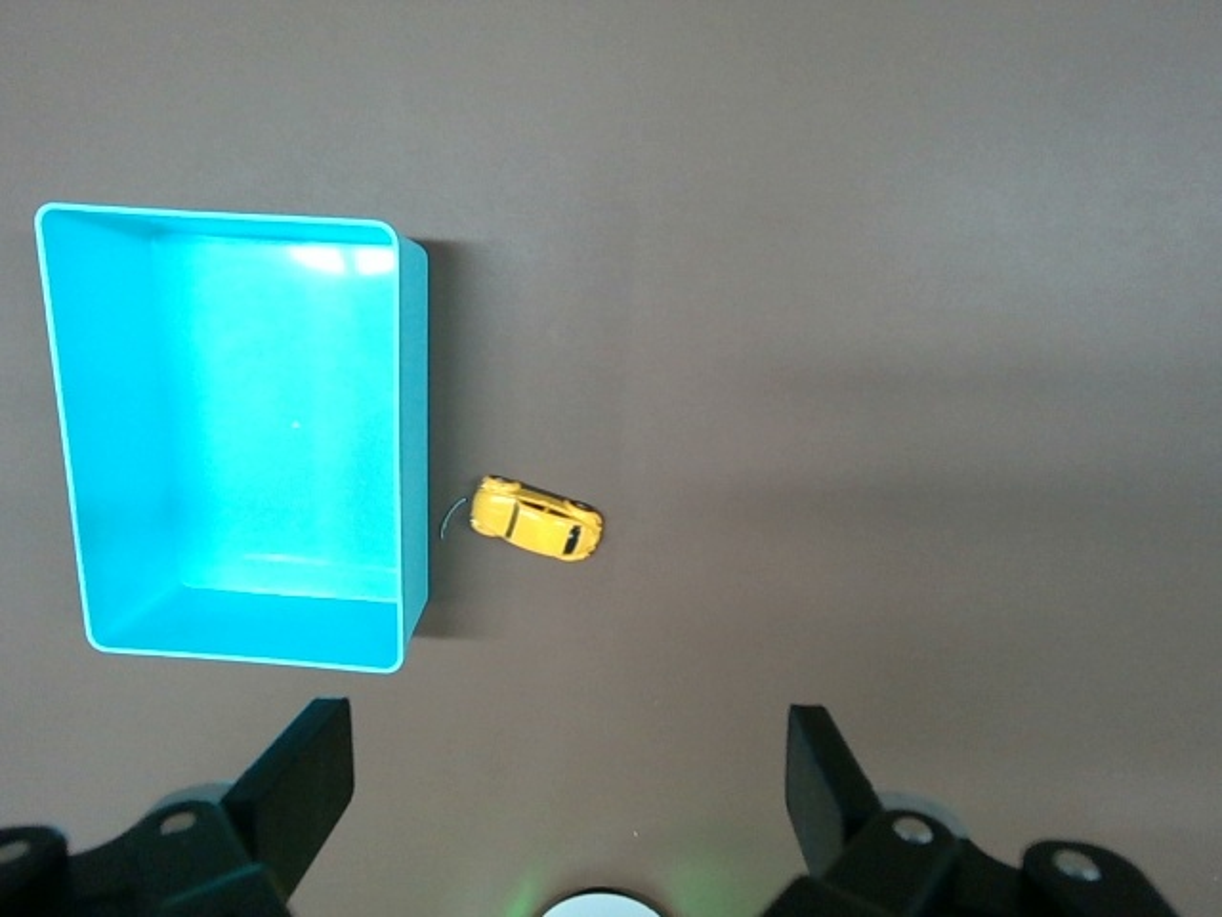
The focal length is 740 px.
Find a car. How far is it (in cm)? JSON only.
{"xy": [537, 518], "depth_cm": 58.5}
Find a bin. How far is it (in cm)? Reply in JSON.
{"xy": [230, 421], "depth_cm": 61.1}
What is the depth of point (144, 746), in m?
0.684
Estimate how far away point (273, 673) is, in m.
0.663
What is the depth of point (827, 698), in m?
0.649
